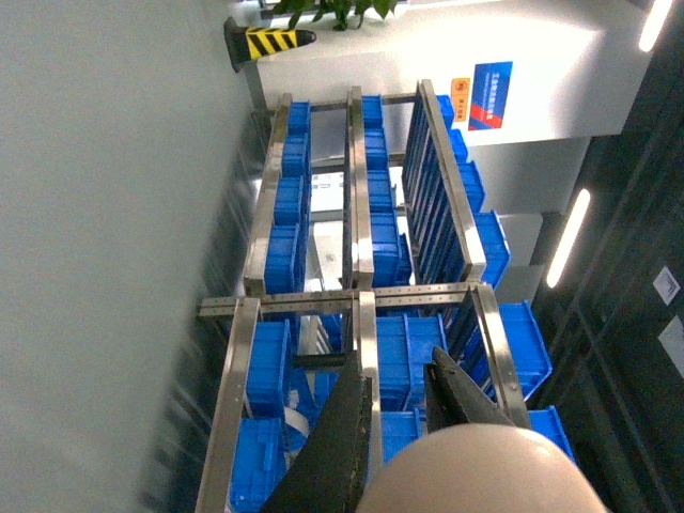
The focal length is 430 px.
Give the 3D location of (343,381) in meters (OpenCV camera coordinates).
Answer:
(-0.002, 0.025, 0.093)

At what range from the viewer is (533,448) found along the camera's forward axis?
0.236 ft

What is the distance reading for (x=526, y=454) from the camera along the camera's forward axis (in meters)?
0.070

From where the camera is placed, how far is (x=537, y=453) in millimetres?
71

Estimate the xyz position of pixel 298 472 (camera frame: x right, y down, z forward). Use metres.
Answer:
(-0.009, 0.036, 0.074)

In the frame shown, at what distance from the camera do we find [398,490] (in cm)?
7.1

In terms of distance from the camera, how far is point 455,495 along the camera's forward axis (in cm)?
6.7

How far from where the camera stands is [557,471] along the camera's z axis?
68 millimetres

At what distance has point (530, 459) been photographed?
69 millimetres

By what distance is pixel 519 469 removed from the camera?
2.67 inches

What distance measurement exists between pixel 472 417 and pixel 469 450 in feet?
0.041

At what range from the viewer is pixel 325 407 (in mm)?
85

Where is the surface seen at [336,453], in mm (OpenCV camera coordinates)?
(-3, 34, 77)
